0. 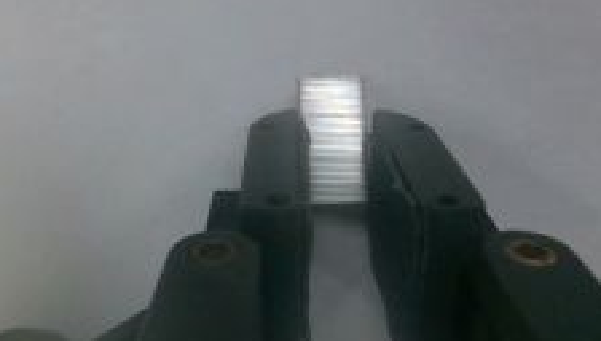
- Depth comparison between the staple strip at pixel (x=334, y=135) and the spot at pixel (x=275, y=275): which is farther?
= staple strip at pixel (x=334, y=135)
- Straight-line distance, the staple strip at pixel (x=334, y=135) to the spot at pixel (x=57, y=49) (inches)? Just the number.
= 2.6
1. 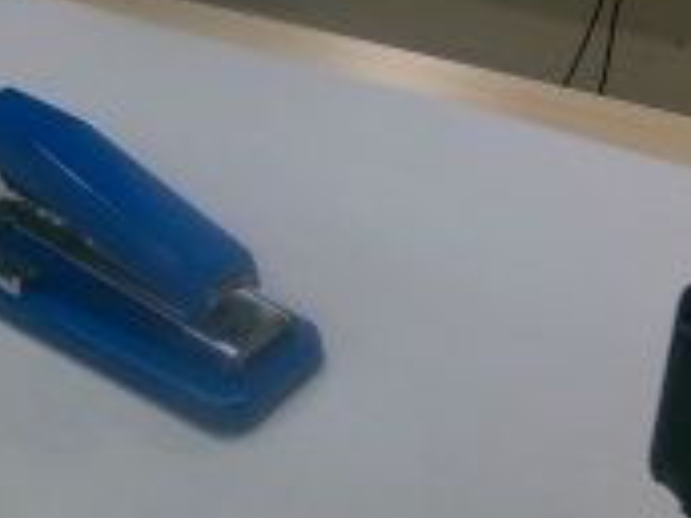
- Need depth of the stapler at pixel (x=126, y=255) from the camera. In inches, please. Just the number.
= 9.7
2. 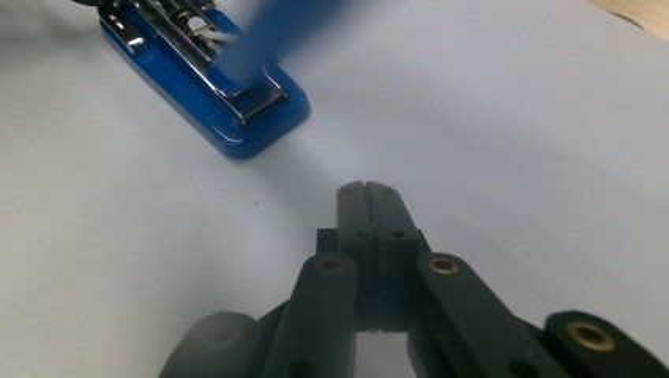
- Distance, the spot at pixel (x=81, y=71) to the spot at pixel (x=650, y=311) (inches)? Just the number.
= 11.3
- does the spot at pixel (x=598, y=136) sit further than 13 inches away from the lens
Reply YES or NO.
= NO
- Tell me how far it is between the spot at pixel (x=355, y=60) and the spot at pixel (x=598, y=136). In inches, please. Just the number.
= 5.2
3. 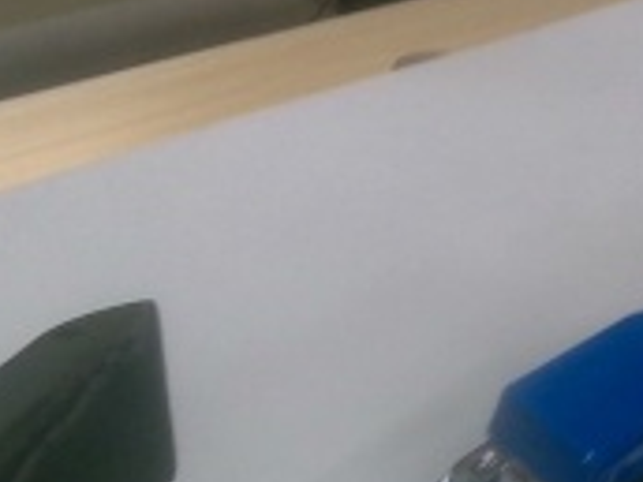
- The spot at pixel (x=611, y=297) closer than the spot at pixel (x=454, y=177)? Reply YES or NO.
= YES
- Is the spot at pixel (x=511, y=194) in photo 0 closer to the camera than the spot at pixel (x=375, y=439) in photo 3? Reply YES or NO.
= YES
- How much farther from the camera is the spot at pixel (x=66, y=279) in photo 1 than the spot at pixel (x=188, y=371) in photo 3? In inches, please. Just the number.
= 1.4
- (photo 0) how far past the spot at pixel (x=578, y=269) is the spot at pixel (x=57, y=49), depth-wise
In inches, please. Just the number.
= 2.2
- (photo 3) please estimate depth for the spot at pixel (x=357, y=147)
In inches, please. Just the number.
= 12.9
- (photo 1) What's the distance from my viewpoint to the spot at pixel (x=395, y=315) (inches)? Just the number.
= 11.4
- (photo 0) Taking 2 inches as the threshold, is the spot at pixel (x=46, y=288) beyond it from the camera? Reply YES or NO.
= YES
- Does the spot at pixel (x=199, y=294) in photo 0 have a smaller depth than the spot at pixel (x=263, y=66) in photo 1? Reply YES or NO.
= YES
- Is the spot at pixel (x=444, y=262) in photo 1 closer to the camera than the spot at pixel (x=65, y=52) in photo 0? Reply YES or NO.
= NO
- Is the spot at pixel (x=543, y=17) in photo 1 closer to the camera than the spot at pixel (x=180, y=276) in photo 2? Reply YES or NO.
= NO
